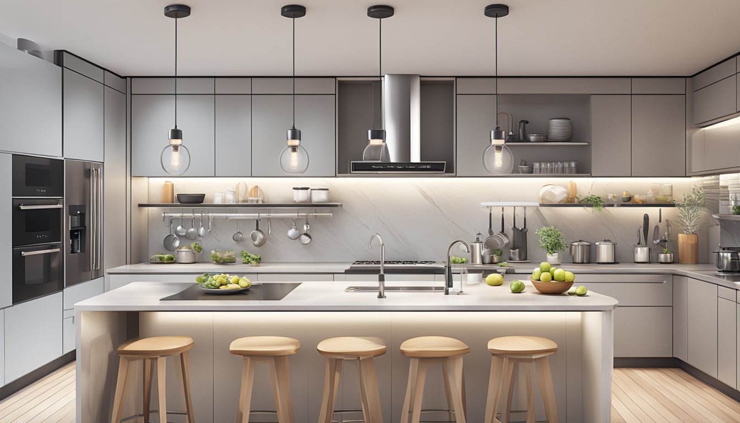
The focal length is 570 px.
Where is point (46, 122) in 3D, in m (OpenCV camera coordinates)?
(-2.52, -0.69, 4.44)

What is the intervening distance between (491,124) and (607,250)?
1672 millimetres

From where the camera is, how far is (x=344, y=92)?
5.85 meters

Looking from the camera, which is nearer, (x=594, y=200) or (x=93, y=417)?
(x=93, y=417)

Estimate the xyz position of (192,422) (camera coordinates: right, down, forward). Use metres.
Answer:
(-1.03, 1.23, 3.32)

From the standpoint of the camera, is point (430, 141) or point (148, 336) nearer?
point (148, 336)

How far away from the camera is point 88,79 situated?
4969 mm

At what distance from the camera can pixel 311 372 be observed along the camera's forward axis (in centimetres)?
346

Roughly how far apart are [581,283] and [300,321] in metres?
2.89

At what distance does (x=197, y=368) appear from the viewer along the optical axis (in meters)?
3.49

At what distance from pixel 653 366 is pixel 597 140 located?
7.09 ft

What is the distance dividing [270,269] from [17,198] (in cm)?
208

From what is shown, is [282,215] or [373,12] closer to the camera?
[373,12]

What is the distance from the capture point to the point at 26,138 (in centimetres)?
421

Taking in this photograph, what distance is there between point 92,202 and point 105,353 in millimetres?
2090

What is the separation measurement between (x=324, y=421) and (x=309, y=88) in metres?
3.39

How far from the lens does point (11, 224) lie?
4.02 m

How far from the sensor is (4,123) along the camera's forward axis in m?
3.97

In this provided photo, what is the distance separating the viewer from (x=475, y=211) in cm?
589

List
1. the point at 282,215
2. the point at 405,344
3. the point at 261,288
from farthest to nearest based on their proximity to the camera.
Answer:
the point at 282,215 > the point at 261,288 > the point at 405,344

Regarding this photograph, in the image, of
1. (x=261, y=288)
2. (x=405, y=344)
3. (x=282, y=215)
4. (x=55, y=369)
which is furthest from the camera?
(x=282, y=215)

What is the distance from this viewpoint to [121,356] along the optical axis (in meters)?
3.10

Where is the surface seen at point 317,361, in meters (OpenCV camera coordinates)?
(-0.32, 0.91, 3.46)
